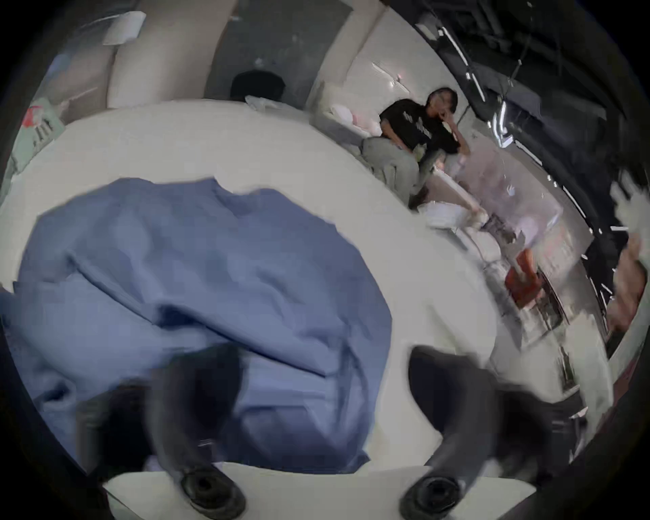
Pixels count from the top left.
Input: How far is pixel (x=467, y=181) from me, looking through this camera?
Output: The camera is 427.2 cm from pixel (x=467, y=181).
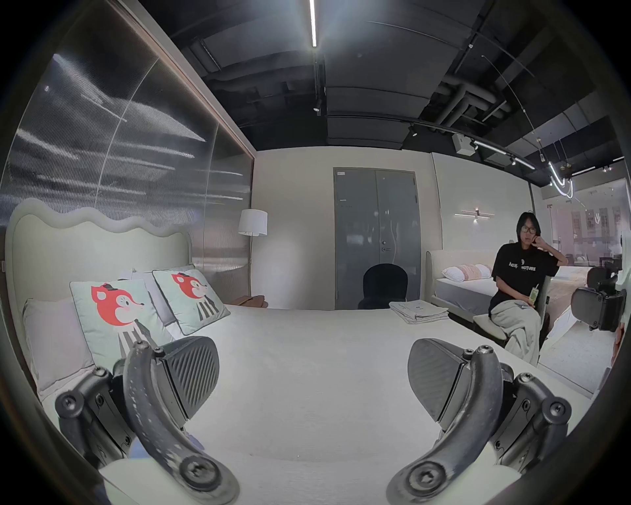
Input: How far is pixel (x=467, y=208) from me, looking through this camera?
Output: The camera is 272.4 cm from pixel (x=467, y=208).
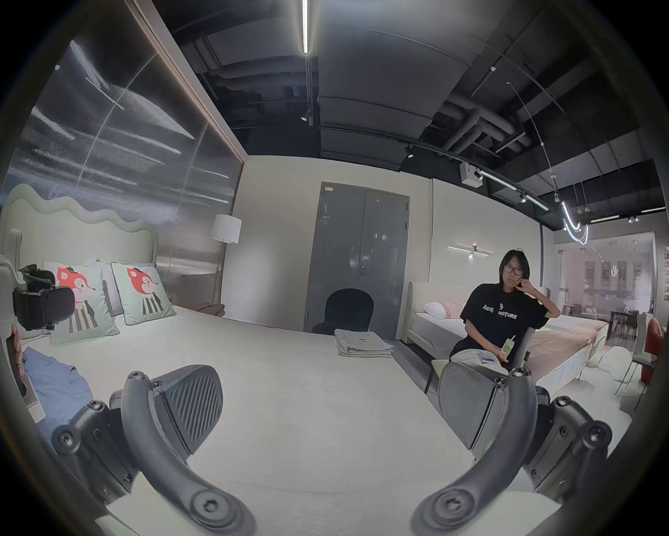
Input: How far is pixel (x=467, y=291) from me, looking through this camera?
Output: The camera is 284.3 cm from pixel (x=467, y=291).
